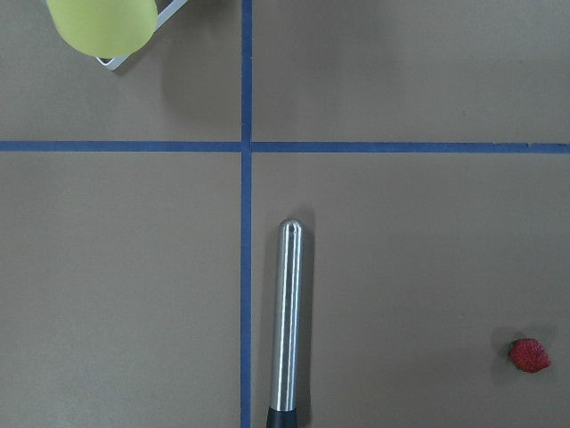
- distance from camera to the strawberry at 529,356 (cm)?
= 36.7
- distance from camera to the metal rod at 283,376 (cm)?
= 37.5
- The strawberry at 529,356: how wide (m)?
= 0.028
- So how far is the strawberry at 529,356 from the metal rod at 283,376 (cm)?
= 21.9
